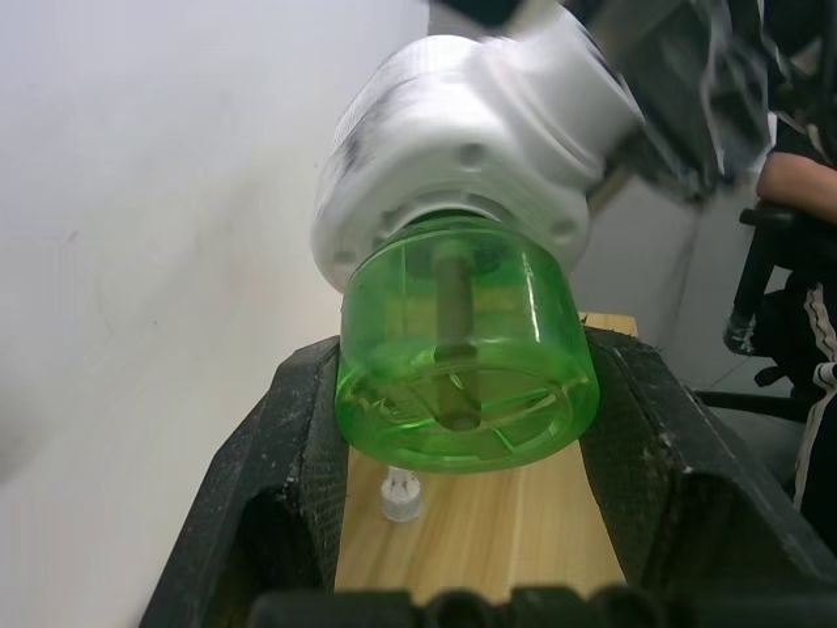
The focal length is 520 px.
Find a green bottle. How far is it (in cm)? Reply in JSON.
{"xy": [434, 399], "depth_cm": 7.7}
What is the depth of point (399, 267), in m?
0.081
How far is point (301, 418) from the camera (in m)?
0.070
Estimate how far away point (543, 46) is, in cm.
9.0
